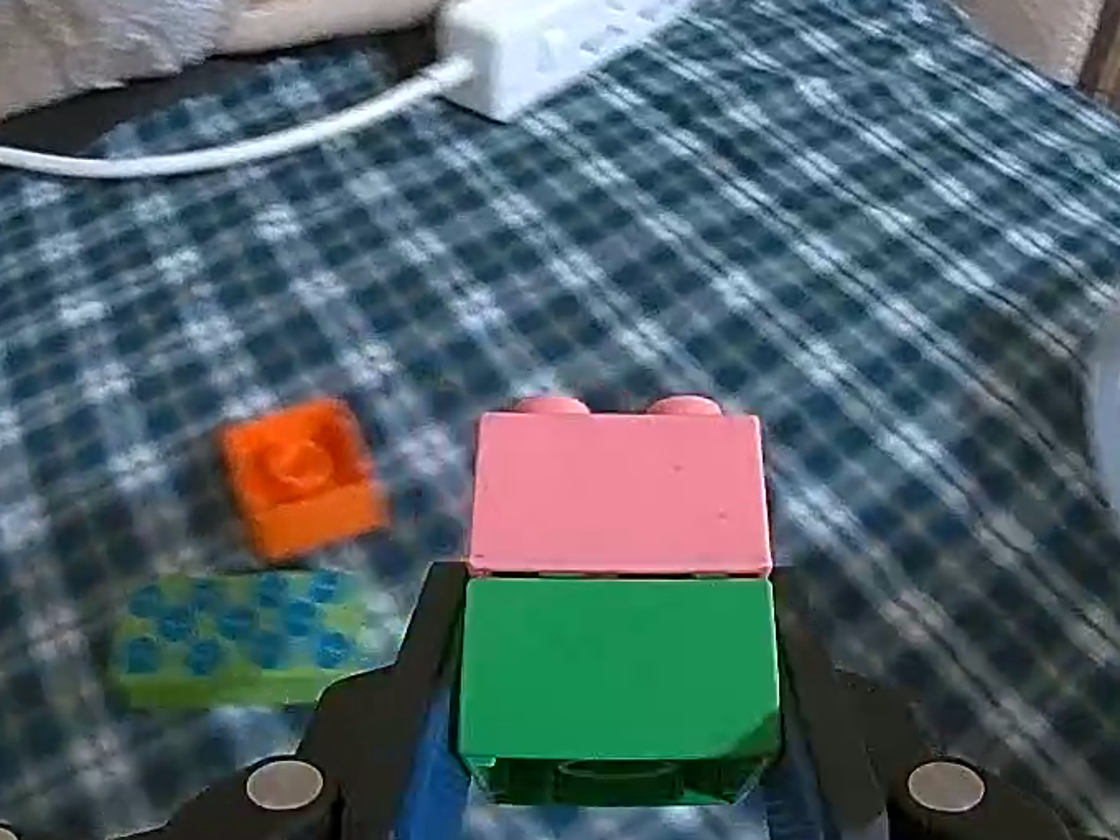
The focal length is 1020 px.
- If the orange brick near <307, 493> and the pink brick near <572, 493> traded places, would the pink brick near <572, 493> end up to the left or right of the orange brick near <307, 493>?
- Left
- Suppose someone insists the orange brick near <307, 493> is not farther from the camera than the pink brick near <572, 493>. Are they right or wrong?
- Wrong
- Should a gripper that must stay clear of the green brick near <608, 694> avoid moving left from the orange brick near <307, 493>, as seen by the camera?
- No
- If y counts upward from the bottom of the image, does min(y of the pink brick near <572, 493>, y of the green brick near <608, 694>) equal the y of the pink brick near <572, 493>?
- No
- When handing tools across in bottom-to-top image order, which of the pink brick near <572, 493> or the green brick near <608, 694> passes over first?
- The green brick
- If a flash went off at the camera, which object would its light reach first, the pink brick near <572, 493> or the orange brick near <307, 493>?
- The pink brick
